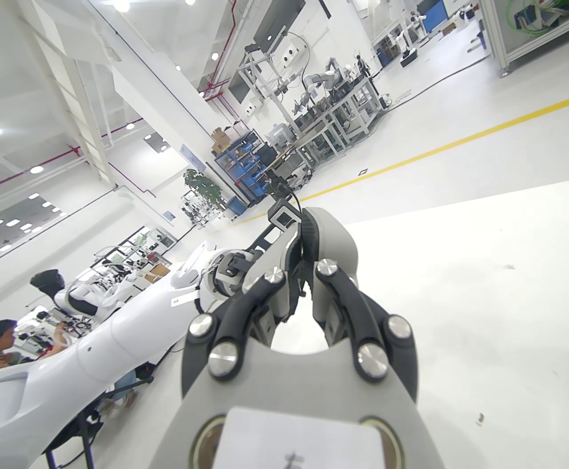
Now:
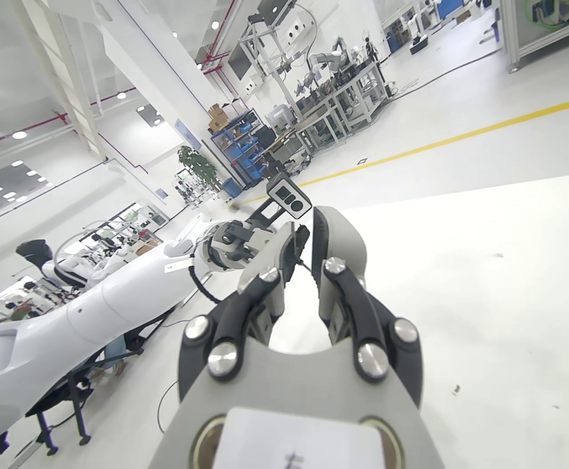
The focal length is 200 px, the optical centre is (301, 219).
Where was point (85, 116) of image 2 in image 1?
[96, 147]
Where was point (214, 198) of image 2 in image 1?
[219, 217]
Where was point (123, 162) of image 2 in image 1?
[132, 188]
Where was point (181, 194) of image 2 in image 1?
[187, 215]
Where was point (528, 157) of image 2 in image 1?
[530, 158]
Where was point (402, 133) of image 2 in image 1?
[400, 142]
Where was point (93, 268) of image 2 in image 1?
[103, 295]
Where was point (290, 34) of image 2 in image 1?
[285, 59]
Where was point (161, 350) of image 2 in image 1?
[171, 377]
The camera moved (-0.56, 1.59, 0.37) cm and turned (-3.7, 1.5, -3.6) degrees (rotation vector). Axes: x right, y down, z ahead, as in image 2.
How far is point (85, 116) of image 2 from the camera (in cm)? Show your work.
In image 1: (96, 147)
Lens distortion: small
Corrected for the turn = (96, 147) rotated by (3.7, -1.5, 3.6) degrees = (84, 116)
Disparity in x = 84 - 85 = -1 px, too small to triangulate
Depth by eye ≈ 492.5 cm
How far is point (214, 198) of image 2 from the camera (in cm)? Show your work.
In image 1: (219, 217)
Lens distortion: small
Corrected for the turn = (219, 217) rotated by (3.7, -1.5, 3.6) degrees = (213, 199)
Disparity in x = 213 - 214 = -1 px, too small to triangulate
Depth by eye ≈ 570.0 cm
